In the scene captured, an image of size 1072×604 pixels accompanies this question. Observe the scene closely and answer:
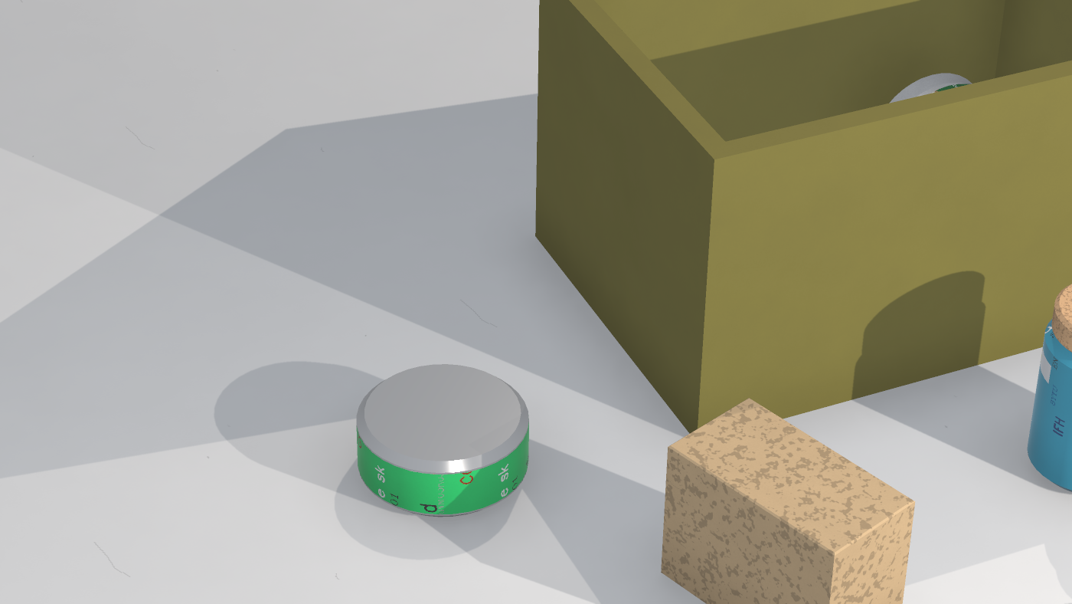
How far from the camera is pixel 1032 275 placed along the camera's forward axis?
4.588ft

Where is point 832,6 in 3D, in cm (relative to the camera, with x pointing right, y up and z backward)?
(16.4, 16.3, -149.2)

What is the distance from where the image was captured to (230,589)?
1.269 metres

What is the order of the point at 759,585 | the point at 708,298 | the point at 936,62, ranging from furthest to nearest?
the point at 936,62 → the point at 708,298 → the point at 759,585

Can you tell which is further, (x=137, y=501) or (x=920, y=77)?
(x=920, y=77)

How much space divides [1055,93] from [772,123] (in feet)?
0.739

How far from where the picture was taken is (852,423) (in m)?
1.377

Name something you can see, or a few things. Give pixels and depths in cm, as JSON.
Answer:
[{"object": "can", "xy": [442, 440], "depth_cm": 130.6}]

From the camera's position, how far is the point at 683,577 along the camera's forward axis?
1.269m

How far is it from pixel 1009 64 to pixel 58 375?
572 mm

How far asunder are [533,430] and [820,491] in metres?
0.205

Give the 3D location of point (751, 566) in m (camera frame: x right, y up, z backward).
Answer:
(0.098, -0.120, -1.225)

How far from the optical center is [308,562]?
1.285 metres

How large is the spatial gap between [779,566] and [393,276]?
35.2 centimetres

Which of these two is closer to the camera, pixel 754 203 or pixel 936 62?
pixel 754 203

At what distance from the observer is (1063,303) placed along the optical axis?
1.299 meters

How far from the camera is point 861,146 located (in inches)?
51.09

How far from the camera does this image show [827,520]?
119.5cm
